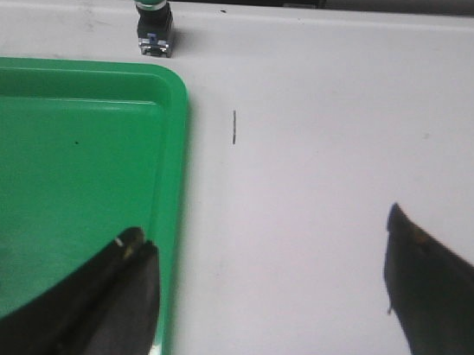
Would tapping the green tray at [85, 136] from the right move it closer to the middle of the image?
no

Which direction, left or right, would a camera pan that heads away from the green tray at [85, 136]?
right

